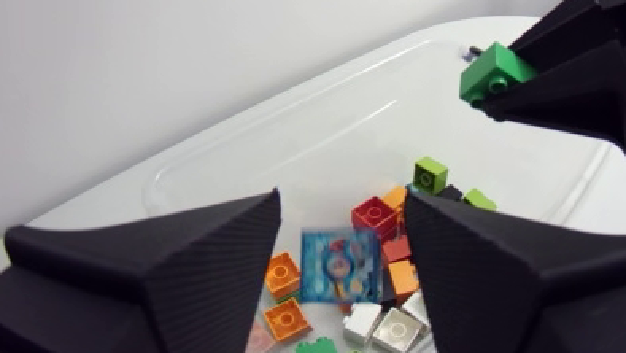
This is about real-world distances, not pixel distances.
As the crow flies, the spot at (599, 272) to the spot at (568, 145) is 494mm.
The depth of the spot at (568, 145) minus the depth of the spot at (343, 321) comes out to 128mm.
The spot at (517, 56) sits 153mm from the camera.
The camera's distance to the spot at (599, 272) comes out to 37mm.
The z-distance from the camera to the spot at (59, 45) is 330mm.
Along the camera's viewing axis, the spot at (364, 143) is 313mm out.
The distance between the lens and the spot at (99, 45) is 362mm.
